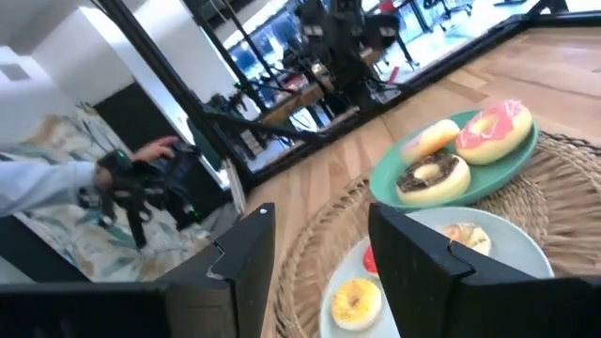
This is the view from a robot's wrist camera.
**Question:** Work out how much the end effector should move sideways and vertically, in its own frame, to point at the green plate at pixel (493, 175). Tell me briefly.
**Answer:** It's 19.8 centimetres right and 6.7 centimetres down.

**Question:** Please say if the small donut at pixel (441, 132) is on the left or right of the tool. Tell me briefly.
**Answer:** The small donut at pixel (441, 132)? right.

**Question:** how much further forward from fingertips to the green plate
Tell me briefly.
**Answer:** Estimated 20.5 centimetres.

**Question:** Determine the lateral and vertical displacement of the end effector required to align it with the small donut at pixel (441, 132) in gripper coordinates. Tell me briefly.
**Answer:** It's 16.4 centimetres right and 3.7 centimetres down.

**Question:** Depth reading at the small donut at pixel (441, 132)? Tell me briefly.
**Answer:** It's 37.3 centimetres away.

